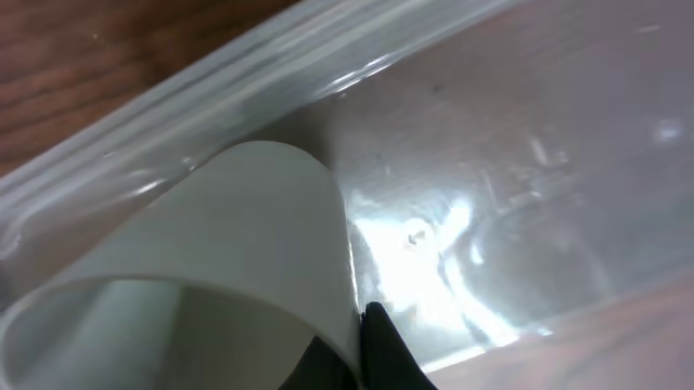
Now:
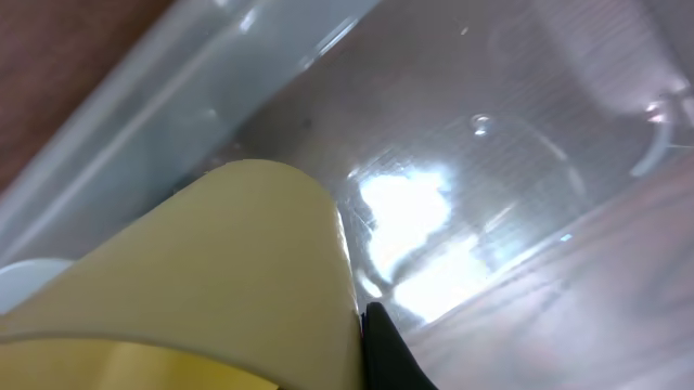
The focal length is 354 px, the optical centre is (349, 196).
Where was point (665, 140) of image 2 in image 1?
out of view
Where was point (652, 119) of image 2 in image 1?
out of view
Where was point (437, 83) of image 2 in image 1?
[597, 86]
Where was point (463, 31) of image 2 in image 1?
[647, 35]
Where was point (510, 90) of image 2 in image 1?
[667, 113]
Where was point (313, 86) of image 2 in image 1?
[466, 51]
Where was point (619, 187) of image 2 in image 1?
out of view
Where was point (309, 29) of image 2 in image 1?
out of view
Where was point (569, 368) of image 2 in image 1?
out of view
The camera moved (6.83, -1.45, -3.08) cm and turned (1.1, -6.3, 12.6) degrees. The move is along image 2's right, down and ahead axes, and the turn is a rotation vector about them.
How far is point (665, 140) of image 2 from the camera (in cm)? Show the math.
Same point in image 1: out of view, so can't triangulate
Depth ≈ 17.6 cm
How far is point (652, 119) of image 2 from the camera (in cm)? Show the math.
Same point in image 1: out of view, so can't triangulate
Depth ≈ 17.3 cm
